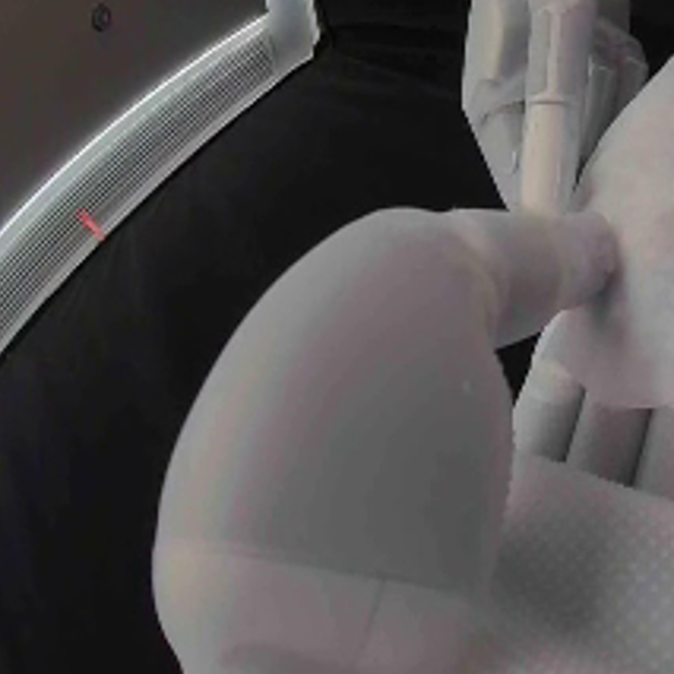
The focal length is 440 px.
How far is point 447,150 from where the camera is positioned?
1.01 meters

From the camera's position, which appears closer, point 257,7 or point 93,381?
point 93,381

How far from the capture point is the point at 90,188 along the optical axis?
3.978 feet

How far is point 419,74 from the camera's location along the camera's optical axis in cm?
125.5

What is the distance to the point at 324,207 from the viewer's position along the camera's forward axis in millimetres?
1039

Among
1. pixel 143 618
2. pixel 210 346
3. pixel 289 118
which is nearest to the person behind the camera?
pixel 143 618

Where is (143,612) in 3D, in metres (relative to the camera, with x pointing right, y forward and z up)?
(-0.340, 0.673, -0.368)

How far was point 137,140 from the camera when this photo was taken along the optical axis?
1267 millimetres

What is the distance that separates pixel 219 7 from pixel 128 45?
0.33 m

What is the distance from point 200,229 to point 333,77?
2.136 feet

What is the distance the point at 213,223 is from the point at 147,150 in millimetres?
388

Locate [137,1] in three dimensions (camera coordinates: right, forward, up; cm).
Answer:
(-65.7, 111.1, 75.9)

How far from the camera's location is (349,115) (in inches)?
48.62

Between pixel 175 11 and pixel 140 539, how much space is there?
1182 mm

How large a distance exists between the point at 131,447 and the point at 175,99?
0.90 m

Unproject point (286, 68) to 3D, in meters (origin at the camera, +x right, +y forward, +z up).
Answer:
(-0.225, 1.506, 0.789)

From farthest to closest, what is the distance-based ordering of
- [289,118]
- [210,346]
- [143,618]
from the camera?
[289,118]
[210,346]
[143,618]

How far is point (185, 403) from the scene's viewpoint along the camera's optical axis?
0.87 meters

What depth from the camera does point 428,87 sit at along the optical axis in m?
1.20

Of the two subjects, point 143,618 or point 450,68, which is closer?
point 143,618

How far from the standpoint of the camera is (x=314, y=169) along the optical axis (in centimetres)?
113.2

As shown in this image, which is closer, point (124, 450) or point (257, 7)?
point (124, 450)

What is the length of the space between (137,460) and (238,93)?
1051mm
